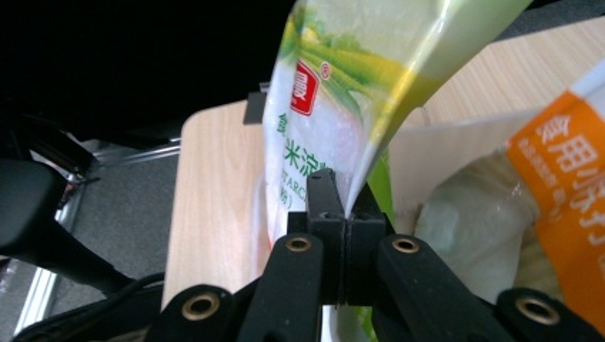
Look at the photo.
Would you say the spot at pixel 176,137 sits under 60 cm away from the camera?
no
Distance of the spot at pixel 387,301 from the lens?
roughly 6.9 cm
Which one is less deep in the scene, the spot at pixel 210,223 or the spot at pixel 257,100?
the spot at pixel 210,223
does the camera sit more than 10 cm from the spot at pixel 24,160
yes
